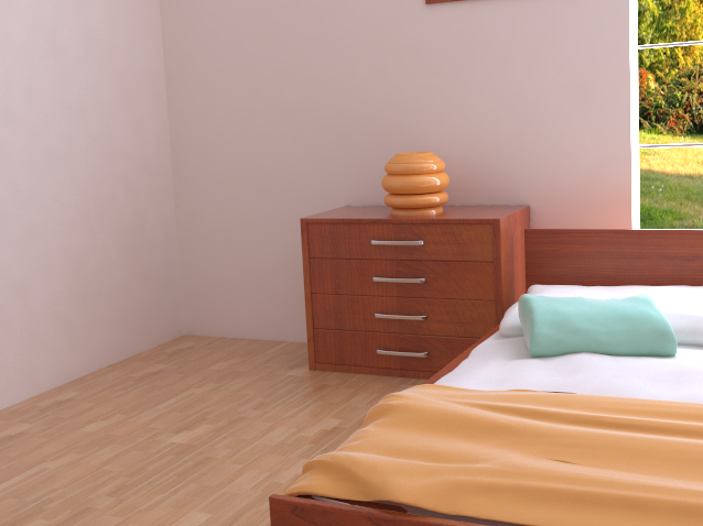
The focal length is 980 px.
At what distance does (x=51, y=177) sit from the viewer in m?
3.83

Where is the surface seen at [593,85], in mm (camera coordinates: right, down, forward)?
(913, -673, 3712)

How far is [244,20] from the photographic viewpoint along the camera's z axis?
4283 mm

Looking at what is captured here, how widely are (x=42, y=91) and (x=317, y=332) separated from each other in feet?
4.74

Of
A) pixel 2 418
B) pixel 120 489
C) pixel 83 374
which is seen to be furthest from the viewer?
pixel 83 374

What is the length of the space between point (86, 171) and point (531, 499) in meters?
2.75

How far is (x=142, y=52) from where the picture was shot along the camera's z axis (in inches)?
171

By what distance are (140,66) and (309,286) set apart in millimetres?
1322

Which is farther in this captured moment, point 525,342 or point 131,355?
point 131,355

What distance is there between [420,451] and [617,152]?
202 cm

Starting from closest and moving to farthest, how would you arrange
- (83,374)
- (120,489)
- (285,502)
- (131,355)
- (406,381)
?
(285,502), (120,489), (406,381), (83,374), (131,355)

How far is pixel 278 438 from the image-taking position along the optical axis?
3.17 m

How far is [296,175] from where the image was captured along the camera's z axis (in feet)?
14.1

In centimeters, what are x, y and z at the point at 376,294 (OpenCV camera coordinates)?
(9, 12, 379)

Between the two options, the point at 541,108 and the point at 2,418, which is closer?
the point at 2,418

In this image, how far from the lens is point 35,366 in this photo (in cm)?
378

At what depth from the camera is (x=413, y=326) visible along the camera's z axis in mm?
3745

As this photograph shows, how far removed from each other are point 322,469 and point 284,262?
243 centimetres

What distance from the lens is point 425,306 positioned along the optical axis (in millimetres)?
3709

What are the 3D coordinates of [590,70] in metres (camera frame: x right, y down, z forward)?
(0.90, -0.73, 3.71)

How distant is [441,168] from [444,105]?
34cm

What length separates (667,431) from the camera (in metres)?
2.10
